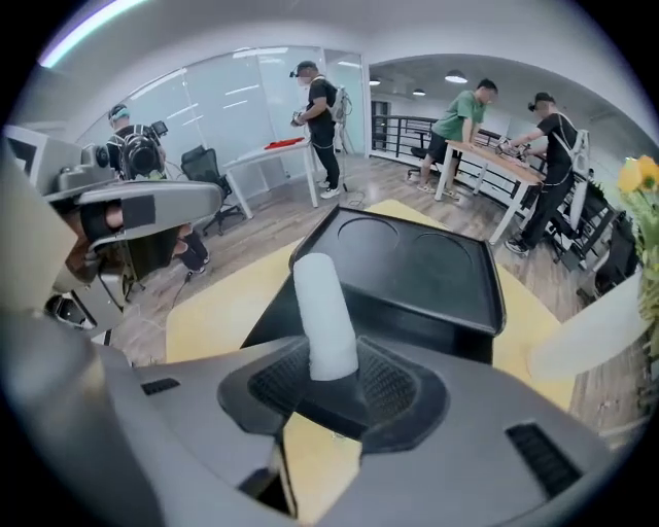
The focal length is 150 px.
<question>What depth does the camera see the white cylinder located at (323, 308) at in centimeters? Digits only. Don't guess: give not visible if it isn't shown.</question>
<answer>10.9</answer>
